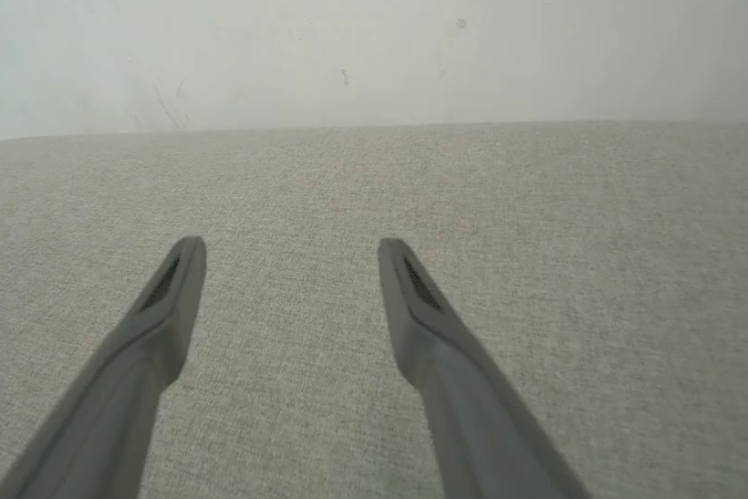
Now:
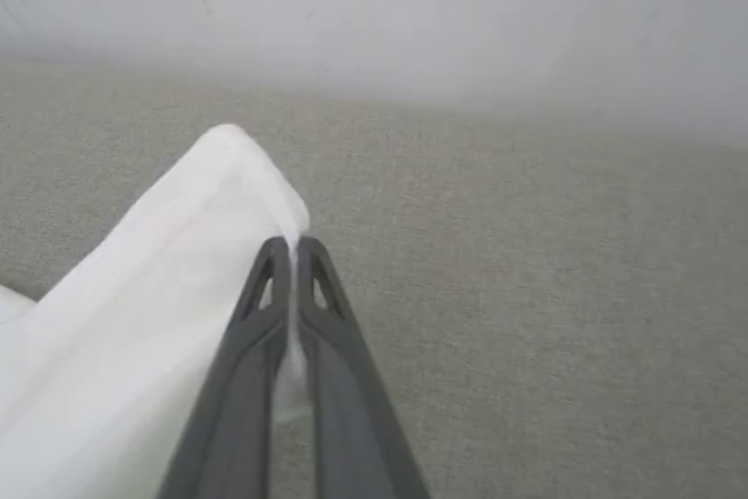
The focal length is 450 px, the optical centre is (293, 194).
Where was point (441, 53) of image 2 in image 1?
[589, 82]
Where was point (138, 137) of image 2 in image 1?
[317, 142]
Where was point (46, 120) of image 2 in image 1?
[226, 140]
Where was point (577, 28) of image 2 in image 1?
[735, 36]
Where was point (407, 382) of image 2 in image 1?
[713, 294]
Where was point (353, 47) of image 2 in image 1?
[496, 87]
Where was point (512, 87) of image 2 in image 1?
[671, 110]
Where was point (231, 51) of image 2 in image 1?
[371, 107]
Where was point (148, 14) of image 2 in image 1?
[297, 80]
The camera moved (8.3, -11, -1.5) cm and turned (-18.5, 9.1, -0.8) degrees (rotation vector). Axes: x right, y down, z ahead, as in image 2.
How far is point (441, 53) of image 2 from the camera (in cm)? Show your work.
Match in image 1: (589, 82)
Lens distortion: small
Without the rotation = (589, 82) rotated by (18.5, -9.1, 0.8) degrees = (530, -69)
Parallax in y = -69 - 53 = -122 px
Pixels from centre = -69 - 194 = -263 px
Depth = (focal length · move down - pixels from centre · move ahead) / parallax = (450 · (-11) - (-263) · (-1.5)) / (-122) = (-4950 - 394.5) / (-122) = -5344.5 / (-122) = 43.8 cm
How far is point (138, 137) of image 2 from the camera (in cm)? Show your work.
Match in image 1: (317, 142)
Lens distortion: small
Without the rotation = (317, 142) rotated by (18.5, -9.1, 0.8) degrees = (245, -18)
Parallax in y = -18 - 137 = -155 px
Pixels from centre = -18 - 194 = -212 px
Depth = (focal length · move down - pixels from centre · move ahead) / parallax = (450 · (-11) - (-212) · (-1.5)) / (-155) = (-4950 - 318) / (-155) = -5268 / (-155) = 34.0 cm
